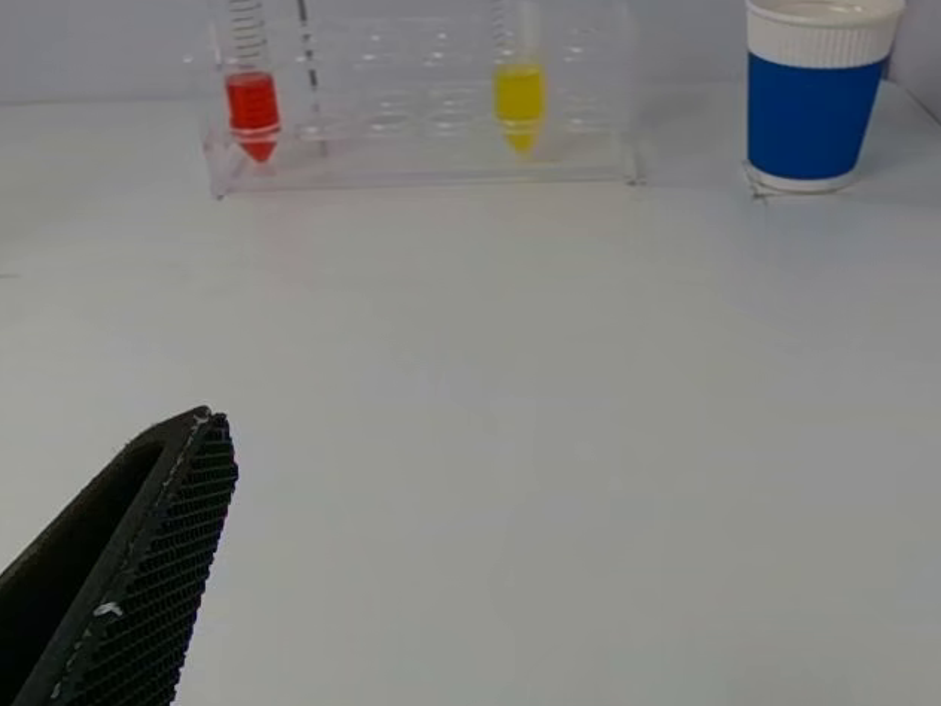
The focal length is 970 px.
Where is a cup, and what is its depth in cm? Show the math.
Position in the image: (822, 23)
Edges: (749, 87), (877, 87)
Span in pixels = 877 - 749 = 128 px
Actual span ≈ 6.2 cm
Distance = focal length * actual span / span in pixels = 970 * 6.2 / 128 = 47.0 cm
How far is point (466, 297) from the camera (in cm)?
44.1
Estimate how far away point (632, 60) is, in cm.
57.6
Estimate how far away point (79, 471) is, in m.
0.349
